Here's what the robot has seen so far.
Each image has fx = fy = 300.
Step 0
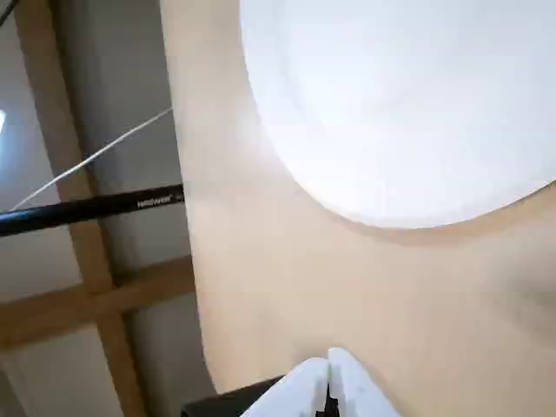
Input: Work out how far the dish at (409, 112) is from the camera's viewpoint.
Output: ~11.2 cm
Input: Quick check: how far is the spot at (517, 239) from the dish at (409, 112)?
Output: ~5.6 cm
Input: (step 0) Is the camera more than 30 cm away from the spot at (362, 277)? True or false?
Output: false
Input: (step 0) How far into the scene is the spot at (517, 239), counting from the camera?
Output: ~9.7 cm
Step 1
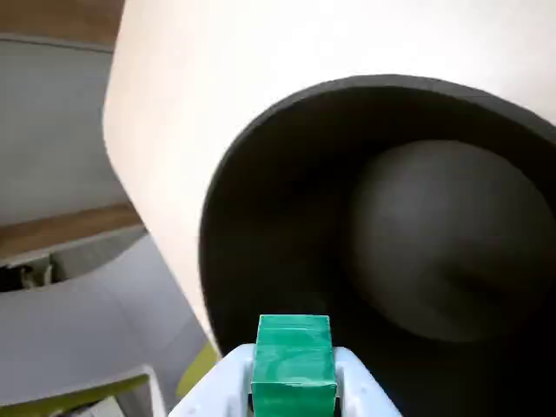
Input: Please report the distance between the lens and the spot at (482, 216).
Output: ~12.8 cm
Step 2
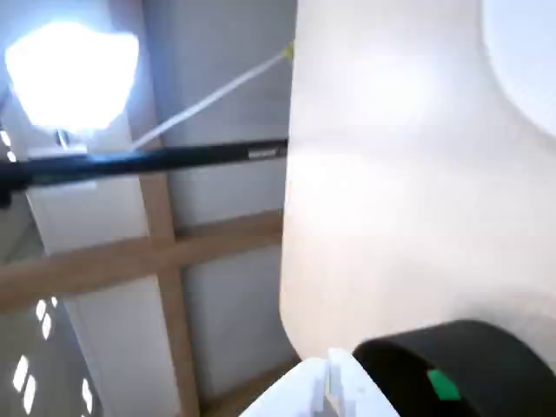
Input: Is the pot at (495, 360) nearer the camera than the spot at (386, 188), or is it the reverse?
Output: the pot at (495, 360)
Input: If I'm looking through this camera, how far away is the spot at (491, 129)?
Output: ~18.7 cm
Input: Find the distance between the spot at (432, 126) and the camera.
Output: ~21.7 cm
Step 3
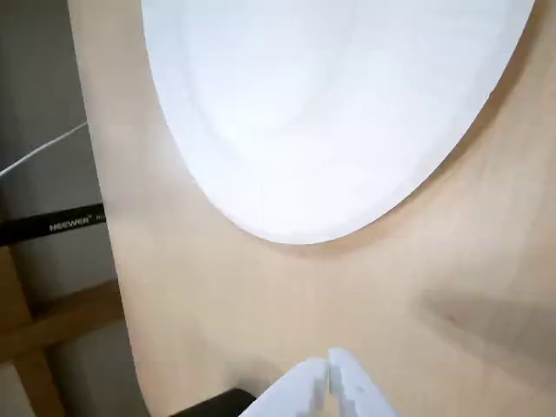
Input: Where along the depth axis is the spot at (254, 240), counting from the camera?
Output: ~16.9 cm
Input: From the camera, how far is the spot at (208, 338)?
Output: ~23.5 cm
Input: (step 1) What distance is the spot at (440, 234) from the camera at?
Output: ~14.0 cm
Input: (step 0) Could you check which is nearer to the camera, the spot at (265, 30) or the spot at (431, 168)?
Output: the spot at (431, 168)
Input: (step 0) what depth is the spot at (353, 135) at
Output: ~13.5 cm
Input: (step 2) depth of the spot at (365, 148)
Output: ~27.0 cm
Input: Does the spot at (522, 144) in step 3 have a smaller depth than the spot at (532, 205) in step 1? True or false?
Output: true
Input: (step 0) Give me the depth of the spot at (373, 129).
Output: ~12.6 cm
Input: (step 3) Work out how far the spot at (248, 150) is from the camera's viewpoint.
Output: ~15.0 cm
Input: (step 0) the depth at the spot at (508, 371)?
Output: ~10.9 cm
